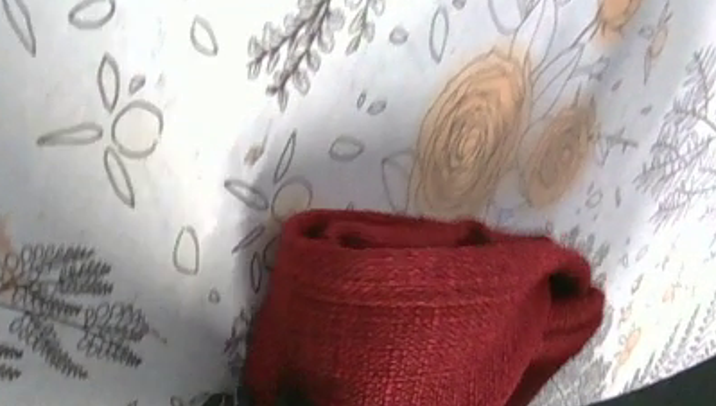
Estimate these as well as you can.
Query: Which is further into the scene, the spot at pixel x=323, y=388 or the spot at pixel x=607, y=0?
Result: the spot at pixel x=607, y=0
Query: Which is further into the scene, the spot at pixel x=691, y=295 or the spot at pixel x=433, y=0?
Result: the spot at pixel x=691, y=295
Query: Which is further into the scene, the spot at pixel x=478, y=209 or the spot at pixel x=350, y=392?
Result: the spot at pixel x=478, y=209
